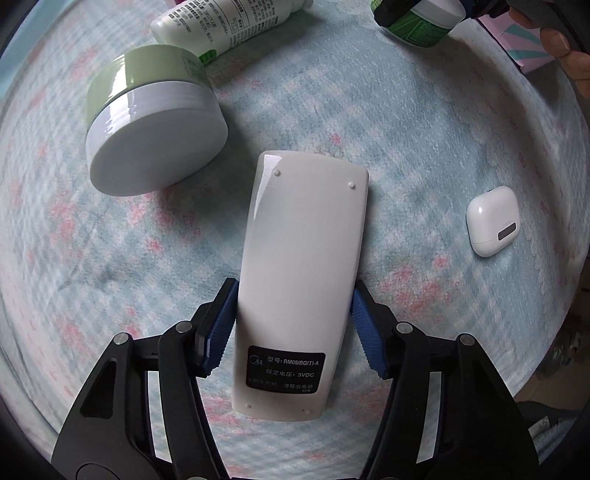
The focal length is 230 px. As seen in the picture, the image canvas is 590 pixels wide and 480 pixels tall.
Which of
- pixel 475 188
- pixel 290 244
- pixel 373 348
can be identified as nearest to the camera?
pixel 373 348

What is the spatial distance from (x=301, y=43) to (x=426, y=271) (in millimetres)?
168

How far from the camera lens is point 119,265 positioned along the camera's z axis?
4.48 inches

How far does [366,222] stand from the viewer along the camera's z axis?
11.9 cm

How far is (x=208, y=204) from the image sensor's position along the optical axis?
0.12m

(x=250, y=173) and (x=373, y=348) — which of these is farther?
(x=250, y=173)

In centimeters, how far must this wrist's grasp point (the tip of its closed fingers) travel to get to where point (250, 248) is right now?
4.3

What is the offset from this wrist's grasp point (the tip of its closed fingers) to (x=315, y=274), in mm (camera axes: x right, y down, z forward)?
(9, -13, -28)

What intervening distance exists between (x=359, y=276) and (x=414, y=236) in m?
0.04

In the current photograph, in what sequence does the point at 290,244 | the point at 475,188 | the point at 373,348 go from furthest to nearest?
the point at 475,188 → the point at 290,244 → the point at 373,348

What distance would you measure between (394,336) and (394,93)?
13.9 centimetres

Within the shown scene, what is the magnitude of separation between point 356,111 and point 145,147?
0.11 m

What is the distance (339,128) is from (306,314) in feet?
0.33

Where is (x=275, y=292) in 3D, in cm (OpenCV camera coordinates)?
(-0.9, 3.0, 10.0)

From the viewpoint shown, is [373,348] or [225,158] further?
[225,158]

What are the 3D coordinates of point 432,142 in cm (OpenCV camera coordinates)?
(8.9, -5.4, 12.1)

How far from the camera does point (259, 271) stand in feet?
0.33

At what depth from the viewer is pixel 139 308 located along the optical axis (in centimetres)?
11.6

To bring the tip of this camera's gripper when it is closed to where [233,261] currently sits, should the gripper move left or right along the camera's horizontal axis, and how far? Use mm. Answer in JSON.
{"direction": "left", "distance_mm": 32}

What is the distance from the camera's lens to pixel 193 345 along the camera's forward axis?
7.0cm

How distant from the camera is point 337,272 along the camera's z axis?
4.07 inches

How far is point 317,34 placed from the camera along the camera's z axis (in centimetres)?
11.6

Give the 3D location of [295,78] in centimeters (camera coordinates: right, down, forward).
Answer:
(0.0, -8.9, 11.6)

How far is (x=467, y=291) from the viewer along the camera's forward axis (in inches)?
4.81

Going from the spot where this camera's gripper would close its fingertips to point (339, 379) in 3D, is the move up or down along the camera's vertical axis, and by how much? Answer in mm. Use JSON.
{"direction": "down", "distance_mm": 62}

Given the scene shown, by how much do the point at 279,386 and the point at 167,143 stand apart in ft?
0.42
